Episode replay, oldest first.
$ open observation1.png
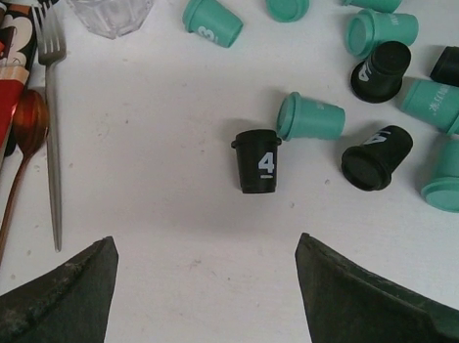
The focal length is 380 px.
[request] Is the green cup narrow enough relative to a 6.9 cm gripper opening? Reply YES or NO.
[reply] YES
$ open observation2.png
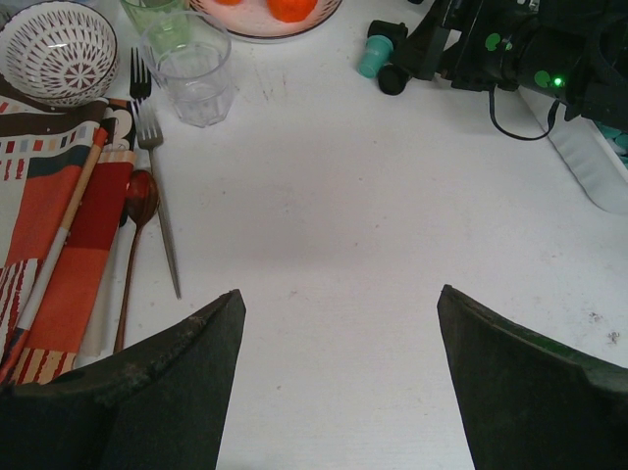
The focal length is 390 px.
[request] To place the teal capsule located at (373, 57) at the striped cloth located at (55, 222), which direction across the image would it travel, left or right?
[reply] left
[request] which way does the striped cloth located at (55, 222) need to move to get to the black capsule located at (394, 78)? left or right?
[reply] right
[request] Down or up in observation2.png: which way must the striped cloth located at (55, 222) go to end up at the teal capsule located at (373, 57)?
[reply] up
